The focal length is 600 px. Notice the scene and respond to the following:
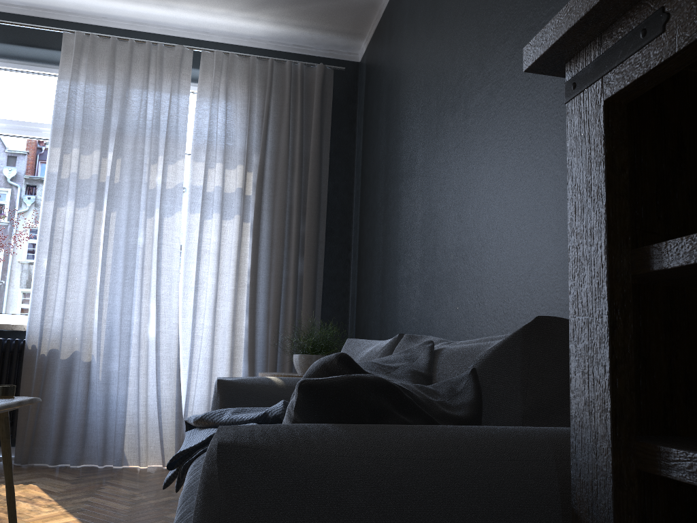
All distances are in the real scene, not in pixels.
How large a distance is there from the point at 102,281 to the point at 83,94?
126 cm

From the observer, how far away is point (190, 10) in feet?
13.4

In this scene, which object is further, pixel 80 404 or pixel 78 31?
pixel 78 31

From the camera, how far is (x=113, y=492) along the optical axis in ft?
9.87

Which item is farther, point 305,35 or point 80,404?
point 305,35

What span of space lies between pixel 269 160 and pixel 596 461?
3.68m

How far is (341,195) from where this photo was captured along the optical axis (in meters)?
4.43

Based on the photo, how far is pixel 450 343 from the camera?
68.0 inches

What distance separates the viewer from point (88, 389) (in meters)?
3.69

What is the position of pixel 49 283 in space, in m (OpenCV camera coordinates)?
(-1.85, 0.08, 3.73)

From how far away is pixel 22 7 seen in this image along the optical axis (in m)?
4.12

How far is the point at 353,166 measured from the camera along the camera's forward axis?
448 centimetres

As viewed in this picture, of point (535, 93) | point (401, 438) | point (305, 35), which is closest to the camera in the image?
point (401, 438)

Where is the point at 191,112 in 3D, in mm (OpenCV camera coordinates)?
(-1170, -1181, 4500)

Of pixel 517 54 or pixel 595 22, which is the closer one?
pixel 595 22

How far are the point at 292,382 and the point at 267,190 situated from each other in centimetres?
169

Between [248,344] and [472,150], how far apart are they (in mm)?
2200

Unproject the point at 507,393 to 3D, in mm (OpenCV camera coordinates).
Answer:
(317, 245, 1203)

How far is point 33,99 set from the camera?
428 cm

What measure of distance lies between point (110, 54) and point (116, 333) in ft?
6.04

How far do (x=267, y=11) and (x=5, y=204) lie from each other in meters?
2.23

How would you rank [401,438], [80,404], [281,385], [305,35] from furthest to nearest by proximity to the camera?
[305,35] → [80,404] → [281,385] → [401,438]

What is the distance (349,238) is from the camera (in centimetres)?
440
